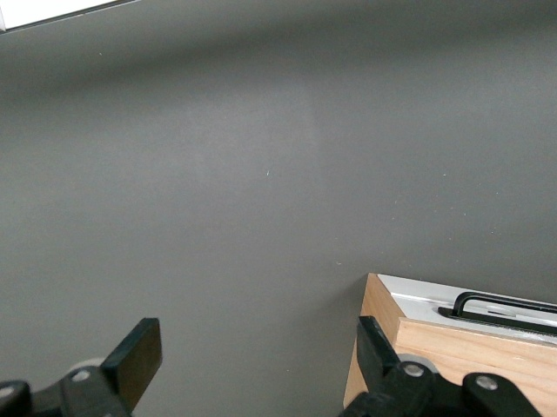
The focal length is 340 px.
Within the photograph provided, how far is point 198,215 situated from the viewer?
62.2cm

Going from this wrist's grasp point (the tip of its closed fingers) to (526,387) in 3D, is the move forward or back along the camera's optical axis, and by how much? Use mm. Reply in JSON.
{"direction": "forward", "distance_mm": 223}

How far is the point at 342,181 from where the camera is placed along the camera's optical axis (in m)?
0.597

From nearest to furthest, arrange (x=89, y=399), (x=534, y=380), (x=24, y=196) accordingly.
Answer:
(x=89, y=399)
(x=534, y=380)
(x=24, y=196)

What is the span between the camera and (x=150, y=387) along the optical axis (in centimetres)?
66.4

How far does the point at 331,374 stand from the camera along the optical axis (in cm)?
63.4

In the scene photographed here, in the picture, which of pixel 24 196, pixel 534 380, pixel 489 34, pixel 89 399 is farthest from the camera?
pixel 24 196

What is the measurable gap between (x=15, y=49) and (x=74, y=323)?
1.733 ft

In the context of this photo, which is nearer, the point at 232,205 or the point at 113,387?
the point at 113,387

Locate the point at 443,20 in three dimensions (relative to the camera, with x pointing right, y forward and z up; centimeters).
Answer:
(27.0, 55.7, 32.0)

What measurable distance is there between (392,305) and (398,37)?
0.438 m

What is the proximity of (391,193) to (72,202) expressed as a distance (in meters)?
0.593

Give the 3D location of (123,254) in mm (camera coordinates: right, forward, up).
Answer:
(-301, 641, -80)

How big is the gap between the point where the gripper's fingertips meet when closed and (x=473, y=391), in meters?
0.096

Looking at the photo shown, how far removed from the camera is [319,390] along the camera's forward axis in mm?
639

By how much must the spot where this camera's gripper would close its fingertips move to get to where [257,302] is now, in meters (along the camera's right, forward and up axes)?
(-0.035, 0.466, -0.107)

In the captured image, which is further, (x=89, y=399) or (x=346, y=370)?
(x=346, y=370)

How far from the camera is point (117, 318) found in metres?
0.655

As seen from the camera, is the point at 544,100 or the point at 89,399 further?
the point at 544,100

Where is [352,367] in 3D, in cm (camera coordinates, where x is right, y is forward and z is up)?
(12.8, 59.9, -27.9)

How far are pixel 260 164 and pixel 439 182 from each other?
314 mm

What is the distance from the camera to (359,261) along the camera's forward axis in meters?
0.610

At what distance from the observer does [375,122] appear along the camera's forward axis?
0.582m

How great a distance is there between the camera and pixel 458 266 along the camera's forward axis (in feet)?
1.956

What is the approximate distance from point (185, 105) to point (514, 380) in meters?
0.626

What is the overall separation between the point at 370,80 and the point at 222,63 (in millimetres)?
259

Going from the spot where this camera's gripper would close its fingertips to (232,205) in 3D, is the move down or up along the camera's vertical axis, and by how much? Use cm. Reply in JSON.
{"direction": "up", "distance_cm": 7.5}
